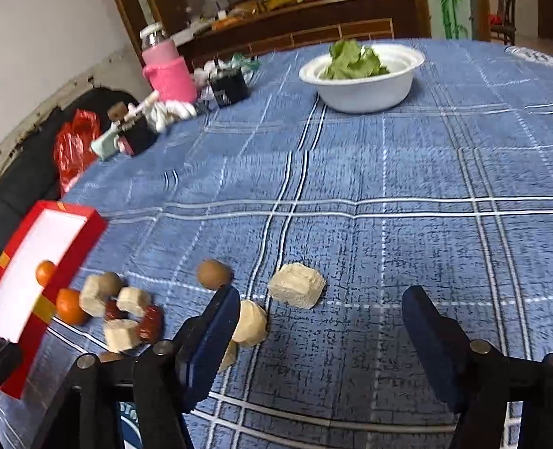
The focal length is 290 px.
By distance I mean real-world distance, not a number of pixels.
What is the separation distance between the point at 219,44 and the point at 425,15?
2.928 feet

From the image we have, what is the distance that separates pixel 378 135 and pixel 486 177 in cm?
11.6

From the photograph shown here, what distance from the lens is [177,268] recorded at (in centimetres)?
22.7

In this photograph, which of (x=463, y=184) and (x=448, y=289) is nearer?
(x=448, y=289)

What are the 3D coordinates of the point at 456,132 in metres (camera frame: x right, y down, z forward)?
(0.173, -0.090, 0.232)

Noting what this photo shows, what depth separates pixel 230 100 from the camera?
1.415 ft

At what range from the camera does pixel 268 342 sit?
16.2 centimetres

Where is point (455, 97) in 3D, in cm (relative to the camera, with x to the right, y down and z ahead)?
(21.0, -15.4, 27.5)

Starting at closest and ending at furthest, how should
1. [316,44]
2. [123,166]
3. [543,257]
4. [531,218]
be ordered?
[543,257]
[531,218]
[123,166]
[316,44]

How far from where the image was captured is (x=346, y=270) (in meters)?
0.18

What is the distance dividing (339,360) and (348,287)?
48mm

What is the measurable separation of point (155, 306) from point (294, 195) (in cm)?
14.4

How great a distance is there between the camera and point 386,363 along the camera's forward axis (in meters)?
0.13

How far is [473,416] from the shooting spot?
0.137 feet

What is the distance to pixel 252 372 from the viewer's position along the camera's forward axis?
0.15 m

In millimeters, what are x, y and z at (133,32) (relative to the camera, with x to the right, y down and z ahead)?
(-881, -1075, 1247)

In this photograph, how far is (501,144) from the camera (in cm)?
20.0

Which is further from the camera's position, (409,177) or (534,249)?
(409,177)

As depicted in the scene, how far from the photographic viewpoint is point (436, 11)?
31.87 inches

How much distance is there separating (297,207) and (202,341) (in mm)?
163

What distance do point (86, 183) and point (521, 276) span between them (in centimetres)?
59.4

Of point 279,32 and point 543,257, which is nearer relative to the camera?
point 543,257

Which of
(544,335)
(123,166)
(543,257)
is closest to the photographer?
(544,335)
